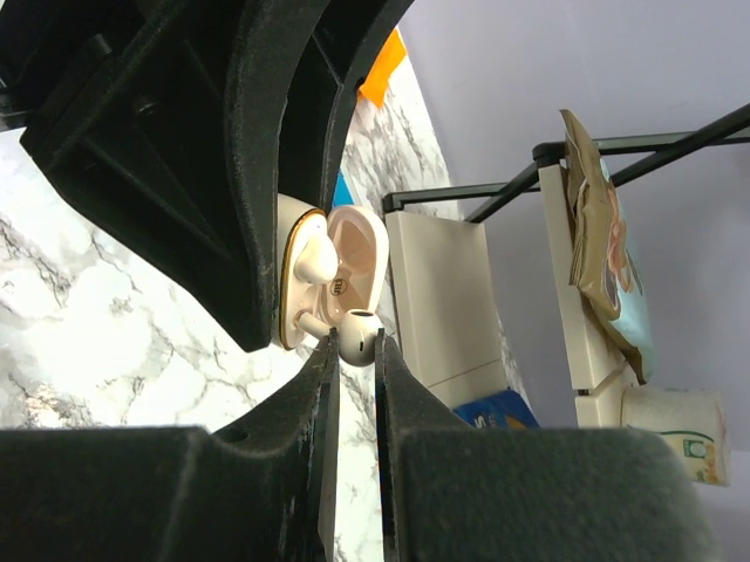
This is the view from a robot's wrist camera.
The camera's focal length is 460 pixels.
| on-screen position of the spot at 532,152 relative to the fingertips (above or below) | above |
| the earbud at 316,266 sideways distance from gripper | 0.5 in to the left |
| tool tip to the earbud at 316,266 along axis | 0.5 in |
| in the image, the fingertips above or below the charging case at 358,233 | below |
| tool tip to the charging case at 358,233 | 1.4 in |
